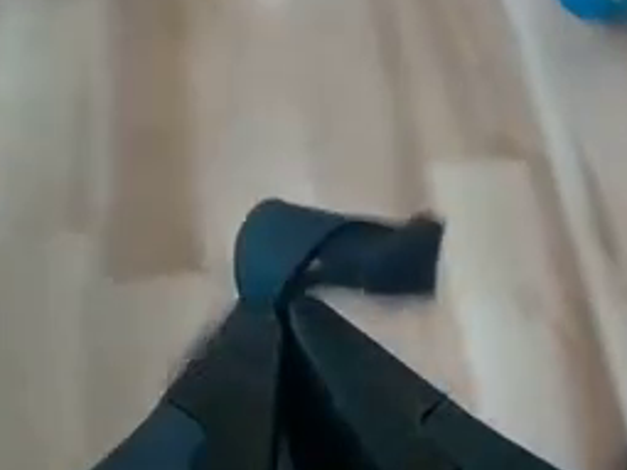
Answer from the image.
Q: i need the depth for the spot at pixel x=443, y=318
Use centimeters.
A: 27.9 centimeters
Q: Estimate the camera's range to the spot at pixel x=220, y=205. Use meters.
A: 0.301 meters
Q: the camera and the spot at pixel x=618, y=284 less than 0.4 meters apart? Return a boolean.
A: True
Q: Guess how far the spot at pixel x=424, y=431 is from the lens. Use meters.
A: 0.070 meters
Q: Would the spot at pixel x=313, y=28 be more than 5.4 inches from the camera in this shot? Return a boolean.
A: True
